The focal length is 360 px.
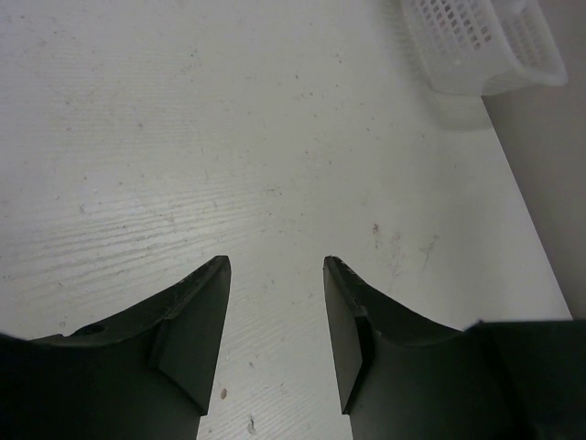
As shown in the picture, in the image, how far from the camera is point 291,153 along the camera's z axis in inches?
11.87

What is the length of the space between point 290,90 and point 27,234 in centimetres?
23.3

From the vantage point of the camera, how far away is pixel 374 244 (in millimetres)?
332

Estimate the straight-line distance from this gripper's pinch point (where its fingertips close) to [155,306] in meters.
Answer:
0.065

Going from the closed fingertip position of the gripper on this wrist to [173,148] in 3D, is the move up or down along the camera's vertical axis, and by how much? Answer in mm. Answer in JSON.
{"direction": "up", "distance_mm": 68}

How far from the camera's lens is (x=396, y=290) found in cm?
33.2

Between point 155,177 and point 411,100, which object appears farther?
point 411,100

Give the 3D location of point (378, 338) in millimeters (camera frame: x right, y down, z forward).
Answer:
(17, 20, 64)

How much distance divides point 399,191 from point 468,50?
20.4cm

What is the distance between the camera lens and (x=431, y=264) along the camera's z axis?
377 mm

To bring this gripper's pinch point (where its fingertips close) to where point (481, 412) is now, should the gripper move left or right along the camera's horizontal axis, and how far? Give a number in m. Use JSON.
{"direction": "right", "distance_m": 0.025}

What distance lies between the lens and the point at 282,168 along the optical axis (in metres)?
0.291

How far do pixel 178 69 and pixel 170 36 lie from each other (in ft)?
0.091

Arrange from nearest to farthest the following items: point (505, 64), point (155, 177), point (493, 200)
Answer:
point (155, 177)
point (505, 64)
point (493, 200)

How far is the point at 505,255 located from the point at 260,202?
389 mm

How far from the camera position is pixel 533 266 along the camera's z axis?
52.6cm

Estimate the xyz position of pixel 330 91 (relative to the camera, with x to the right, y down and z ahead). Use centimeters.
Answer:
(4.4, -13.3, 35.4)

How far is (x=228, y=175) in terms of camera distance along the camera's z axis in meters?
0.259

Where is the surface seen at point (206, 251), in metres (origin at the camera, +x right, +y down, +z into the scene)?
(-0.052, 0.017, 0.234)

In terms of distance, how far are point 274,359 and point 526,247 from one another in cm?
47.3

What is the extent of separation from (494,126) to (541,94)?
0.082 m

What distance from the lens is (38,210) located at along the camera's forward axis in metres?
0.185

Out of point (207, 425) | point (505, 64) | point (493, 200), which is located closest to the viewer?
point (207, 425)

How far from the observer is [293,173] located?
0.971 feet

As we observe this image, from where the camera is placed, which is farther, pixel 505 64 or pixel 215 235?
pixel 505 64

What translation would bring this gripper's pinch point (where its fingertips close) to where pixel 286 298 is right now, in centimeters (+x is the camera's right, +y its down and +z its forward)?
(0.5, 3.7, 11.0)

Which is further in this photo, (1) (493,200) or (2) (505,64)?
(1) (493,200)
